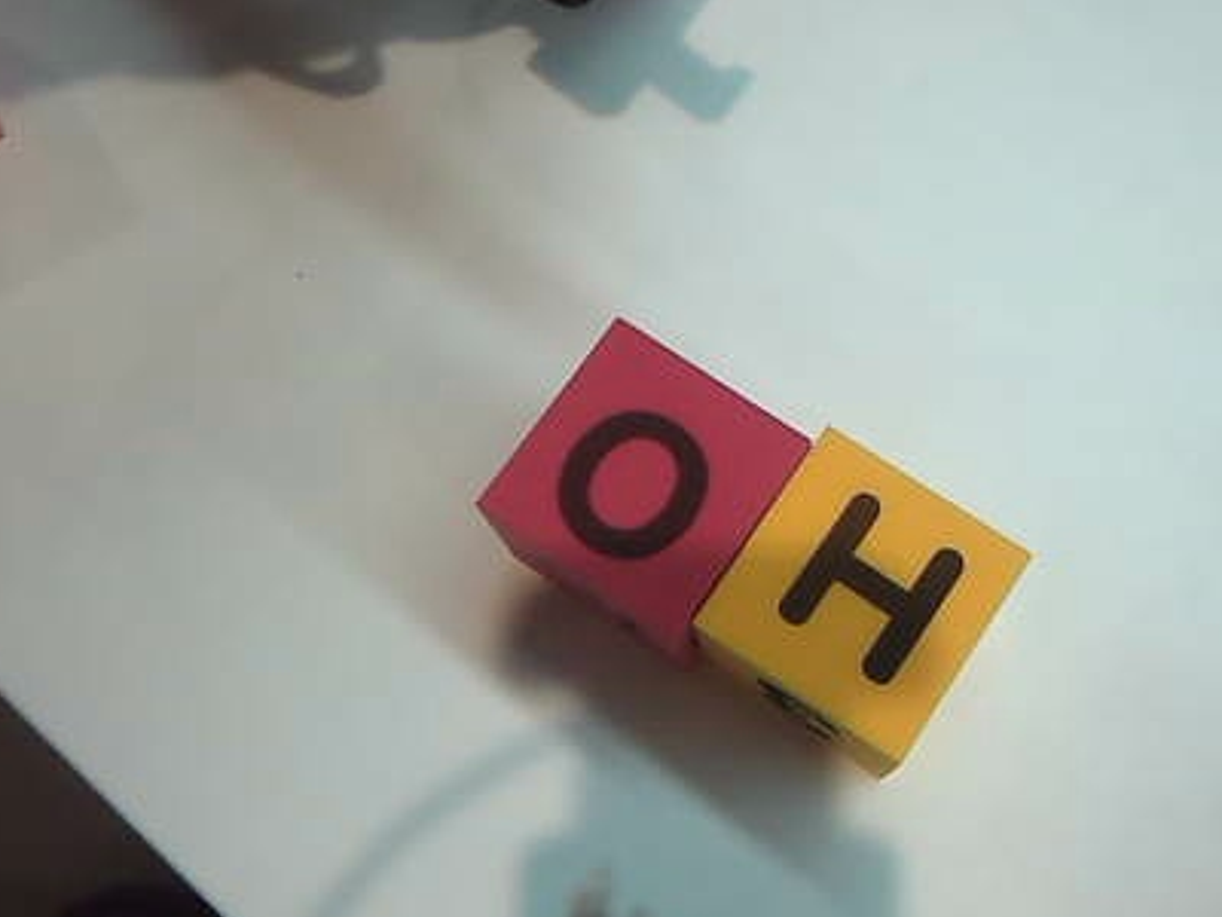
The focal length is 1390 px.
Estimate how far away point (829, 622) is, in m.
0.275
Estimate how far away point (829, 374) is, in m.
0.346
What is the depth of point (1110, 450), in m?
0.339
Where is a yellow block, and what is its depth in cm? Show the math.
Position in the image: (866, 588)
Endpoints: (786, 708), (931, 489)
Size in the image = √((931 − 786)² + (708 − 489)²) = 263 px
True size ≈ 5.3 cm
Distance from the camera = focal length × true size / size in the image = 1390 × 5.3 / 263 = 28.0 cm
